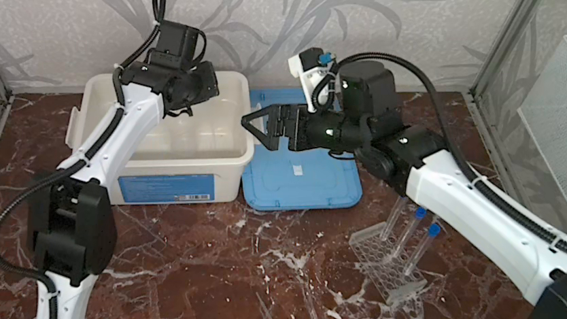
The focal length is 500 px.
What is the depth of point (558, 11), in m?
1.009
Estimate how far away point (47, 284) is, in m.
0.612
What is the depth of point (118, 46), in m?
1.181
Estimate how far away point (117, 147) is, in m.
0.629
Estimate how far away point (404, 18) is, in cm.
113.4
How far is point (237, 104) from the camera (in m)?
1.040
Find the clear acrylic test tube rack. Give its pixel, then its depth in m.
(391, 262), 0.943 m
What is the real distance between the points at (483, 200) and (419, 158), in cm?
8.3
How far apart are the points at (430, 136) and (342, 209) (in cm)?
45.2
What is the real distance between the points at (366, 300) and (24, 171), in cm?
74.4
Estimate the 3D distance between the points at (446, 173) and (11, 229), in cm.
80.9
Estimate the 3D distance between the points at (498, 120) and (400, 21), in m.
0.359
